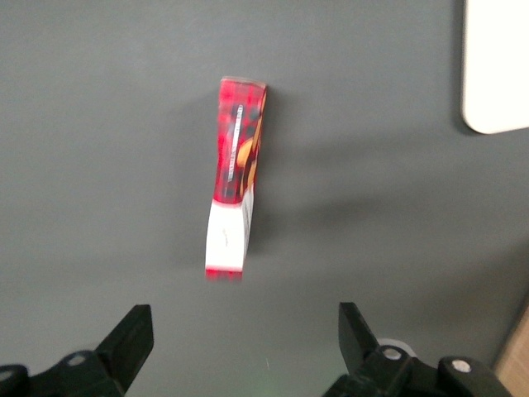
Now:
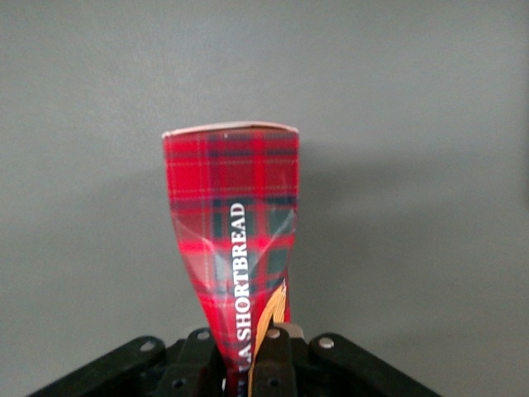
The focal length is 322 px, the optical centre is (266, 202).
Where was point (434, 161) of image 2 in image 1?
[377, 89]
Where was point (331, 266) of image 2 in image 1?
[300, 171]
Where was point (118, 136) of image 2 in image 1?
[141, 71]
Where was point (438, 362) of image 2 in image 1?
[383, 247]
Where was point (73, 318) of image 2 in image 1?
[114, 210]
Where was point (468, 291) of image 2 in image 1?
[405, 191]
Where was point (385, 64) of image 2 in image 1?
[338, 11]
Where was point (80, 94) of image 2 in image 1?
[112, 39]
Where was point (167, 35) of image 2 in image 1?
out of view
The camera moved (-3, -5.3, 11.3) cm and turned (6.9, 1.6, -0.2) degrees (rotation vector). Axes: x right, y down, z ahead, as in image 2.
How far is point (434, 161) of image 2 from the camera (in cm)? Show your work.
Match in image 1: (377, 89)
Lens distortion: small
With the camera's turn undone = (377, 89) rotated by (-6.9, -1.6, 0.2) degrees = (364, 132)
Shift in x = 364 - 434 = -70 px
Pixels from centre = 364 - 266 = 98 px
Depth = (focal length * move right - pixels from centre * move ahead) / shift = (322 * (-3) - 98 * 11.3) / (-70) = (-966 - 1107.4) / (-70) = -2073.4 / (-70) = 29.6 cm
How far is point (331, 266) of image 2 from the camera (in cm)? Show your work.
Match in image 1: (300, 171)
Lens distortion: small
With the camera's turn undone = (300, 171) rotated by (-6.9, -1.6, 0.2) degrees = (291, 210)
Shift in y = 210 - 266 = -56 px
Pixels from centre = 210 - 202 = 8 px
Depth = (focal length * move down - pixels from centre * move ahead) / shift = (322 * (-5.3) - 8 * 11.3) / (-56) = (-1706.6 - 90.4) / (-56) = -1797 / (-56) = 32.1 cm
